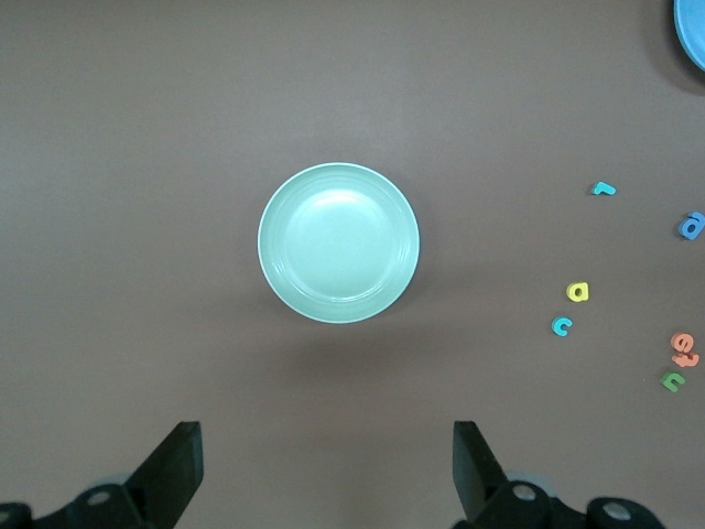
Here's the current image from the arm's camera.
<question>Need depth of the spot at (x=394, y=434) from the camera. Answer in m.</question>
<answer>0.592 m</answer>
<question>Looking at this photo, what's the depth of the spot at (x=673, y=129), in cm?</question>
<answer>52.8 cm</answer>
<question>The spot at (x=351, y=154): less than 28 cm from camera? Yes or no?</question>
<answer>no</answer>
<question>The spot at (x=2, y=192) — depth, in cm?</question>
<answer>53.4 cm</answer>
